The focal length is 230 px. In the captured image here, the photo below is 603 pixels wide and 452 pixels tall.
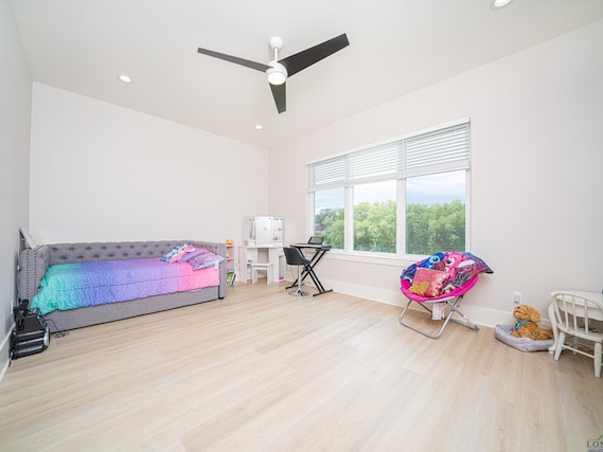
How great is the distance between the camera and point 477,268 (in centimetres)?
231

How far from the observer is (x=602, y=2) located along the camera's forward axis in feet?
6.18

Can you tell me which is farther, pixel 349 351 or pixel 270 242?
pixel 270 242

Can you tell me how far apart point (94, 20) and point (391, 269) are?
4.17 m

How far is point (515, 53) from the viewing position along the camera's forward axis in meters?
2.39

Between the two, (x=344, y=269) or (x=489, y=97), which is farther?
(x=344, y=269)

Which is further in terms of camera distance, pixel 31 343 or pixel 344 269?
pixel 344 269

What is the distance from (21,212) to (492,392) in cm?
472

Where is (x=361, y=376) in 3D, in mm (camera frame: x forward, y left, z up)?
(1683, -442, -1100)

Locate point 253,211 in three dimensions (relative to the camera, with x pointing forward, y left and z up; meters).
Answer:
(5.20, 1.08, 0.33)

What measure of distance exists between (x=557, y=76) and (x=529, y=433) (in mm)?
2964

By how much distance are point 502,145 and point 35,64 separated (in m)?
5.28

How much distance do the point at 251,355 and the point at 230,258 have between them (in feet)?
9.01

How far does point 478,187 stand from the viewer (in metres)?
2.61

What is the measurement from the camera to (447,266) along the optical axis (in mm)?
2440

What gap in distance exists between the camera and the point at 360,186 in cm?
383

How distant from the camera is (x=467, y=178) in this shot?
271 centimetres

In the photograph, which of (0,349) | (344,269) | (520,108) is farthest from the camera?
(344,269)

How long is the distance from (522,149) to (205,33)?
334 cm

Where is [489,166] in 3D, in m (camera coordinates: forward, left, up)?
(2.55, -2.07, 0.65)

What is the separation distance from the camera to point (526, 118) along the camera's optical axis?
2.34 m

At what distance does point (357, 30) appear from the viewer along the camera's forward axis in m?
2.12

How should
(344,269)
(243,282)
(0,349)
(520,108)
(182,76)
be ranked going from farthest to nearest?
(243,282)
(344,269)
(182,76)
(520,108)
(0,349)
